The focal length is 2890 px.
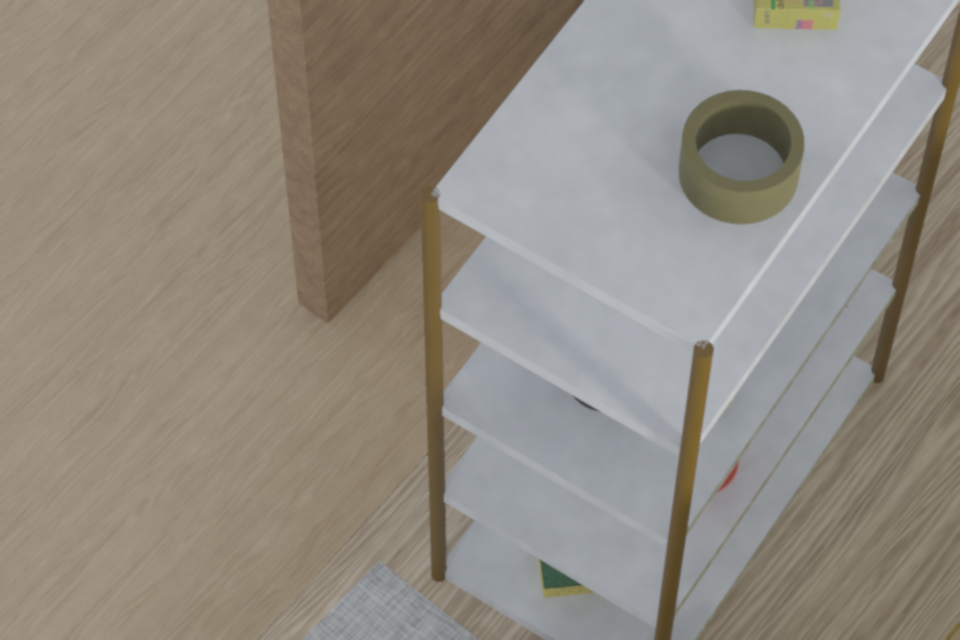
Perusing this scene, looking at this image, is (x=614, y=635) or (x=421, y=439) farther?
(x=421, y=439)

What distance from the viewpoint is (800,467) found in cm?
299.4

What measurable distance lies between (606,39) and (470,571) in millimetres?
732

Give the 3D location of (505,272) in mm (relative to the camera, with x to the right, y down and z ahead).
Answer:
(22, -41, 2493)

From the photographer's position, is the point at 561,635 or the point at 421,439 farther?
the point at 421,439

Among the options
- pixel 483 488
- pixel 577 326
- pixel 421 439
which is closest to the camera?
pixel 577 326

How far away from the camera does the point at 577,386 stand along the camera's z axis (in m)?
2.44

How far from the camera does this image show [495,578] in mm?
2930

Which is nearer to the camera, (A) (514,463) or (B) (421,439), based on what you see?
(A) (514,463)

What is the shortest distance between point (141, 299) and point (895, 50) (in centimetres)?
195.1

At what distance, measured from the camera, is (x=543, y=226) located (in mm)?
2308

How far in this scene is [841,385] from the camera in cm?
304.2

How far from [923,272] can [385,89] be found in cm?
94.8

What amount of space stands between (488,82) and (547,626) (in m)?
1.36

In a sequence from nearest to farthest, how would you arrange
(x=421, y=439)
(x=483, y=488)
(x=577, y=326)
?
(x=577, y=326), (x=483, y=488), (x=421, y=439)

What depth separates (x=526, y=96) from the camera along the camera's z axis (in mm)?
2371

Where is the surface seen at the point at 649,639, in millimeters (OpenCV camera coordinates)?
(170, 320, 2897)

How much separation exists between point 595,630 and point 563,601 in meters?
0.04

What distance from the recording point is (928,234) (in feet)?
10.35

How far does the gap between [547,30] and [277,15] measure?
28.95 inches

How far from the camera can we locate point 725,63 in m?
2.39

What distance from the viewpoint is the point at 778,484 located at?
117.48 inches

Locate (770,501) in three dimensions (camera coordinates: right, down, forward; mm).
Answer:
(298, 186, 2974)
